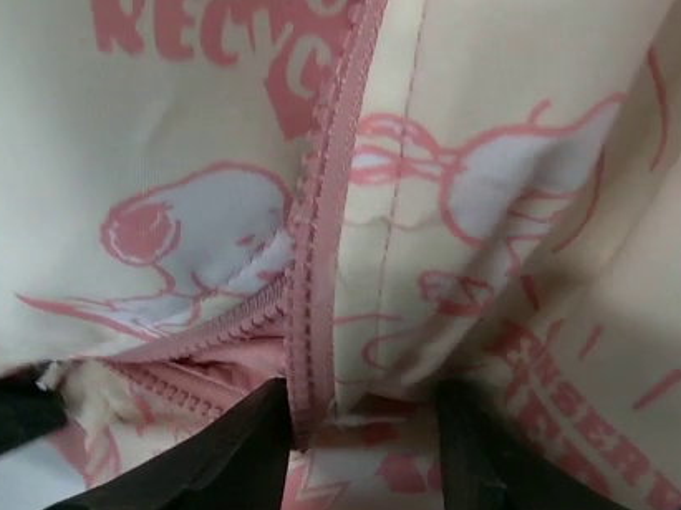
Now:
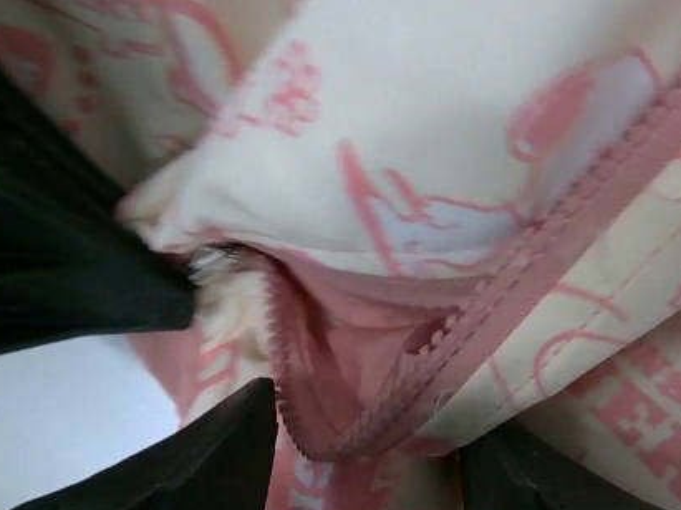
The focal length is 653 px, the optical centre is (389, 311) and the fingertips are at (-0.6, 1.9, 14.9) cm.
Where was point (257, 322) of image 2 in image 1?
[115, 402]
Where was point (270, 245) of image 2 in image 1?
[58, 357]
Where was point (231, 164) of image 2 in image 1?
out of view
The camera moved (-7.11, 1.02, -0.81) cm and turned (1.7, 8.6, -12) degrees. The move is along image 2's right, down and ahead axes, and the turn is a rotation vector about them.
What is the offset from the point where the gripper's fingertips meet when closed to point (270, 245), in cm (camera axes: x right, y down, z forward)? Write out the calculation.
In image 1: (58, 357)
Lens distortion: small
Without the rotation = (58, 357) rotated by (-1.7, -8.6, 12) degrees = (-81, 294)
Disparity in x = -81 − 270 = -351 px
Pixels from centre = -81 − 389 = -470 px
Depth = (focal length × move right − pixels from centre × move ahead) / disparity = (653 × (-7.11) − (-470) × (-0.81)) / (-351) = (-4642.83 − 380.7) / (-351) = -5023.53 / (-351) = 14.3 cm
Right of the camera = (x − centre x) × depth / focal length = (270 − 389) × 14.3 / 653 = -2.6 cm
Down from the camera = (y − centre y) × depth / focal length = (245 − 311) × 14.3 / 653 = -1.4 cm
From the fingertips = (right, down, depth) − fingertips = (-2.6, -1.4, 14.3) − (-0.6, 1.9, 14.9) = (-2.0, -3.3, -0.6) cm
Between the fingers? no
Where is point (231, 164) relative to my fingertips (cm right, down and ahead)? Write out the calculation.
In image 1: out of view, so can't triangulate
Depth by eye ≈ 13.3 cm
Right of the camera = (x − centre x) × depth / focal length = (231 − 389) × 13.3 / 653 = -3.2 cm
Down from the camera = (y − centre y) × depth / focal length = (164 − 311) × 13.3 / 653 = -3.0 cm
From the fingertips = (right, down, depth) − fingertips = (-3.2, -3.0, 13.3) − (-0.6, 1.9, 14.9) = (-2.6, -4.9, -1.6) cm
Between the fingers? no
